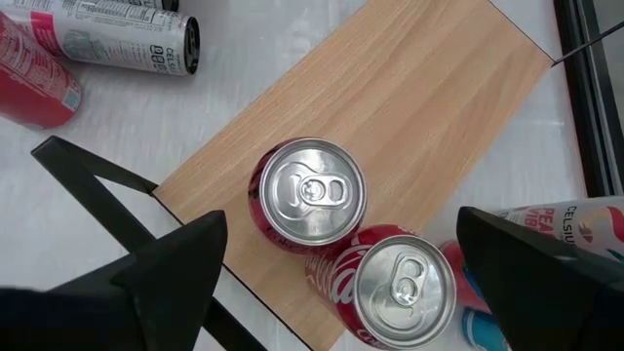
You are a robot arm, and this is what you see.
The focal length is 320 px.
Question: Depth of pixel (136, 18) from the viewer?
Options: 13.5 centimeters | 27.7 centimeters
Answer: 27.7 centimeters

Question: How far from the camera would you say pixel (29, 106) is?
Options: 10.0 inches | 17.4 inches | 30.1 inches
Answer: 10.0 inches

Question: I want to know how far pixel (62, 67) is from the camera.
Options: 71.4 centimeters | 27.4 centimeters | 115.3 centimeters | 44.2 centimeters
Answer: 27.4 centimeters

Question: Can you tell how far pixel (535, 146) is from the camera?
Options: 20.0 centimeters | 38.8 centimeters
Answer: 38.8 centimeters

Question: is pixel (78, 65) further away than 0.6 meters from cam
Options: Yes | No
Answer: No

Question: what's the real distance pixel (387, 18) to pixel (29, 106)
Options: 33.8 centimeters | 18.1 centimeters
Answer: 33.8 centimeters

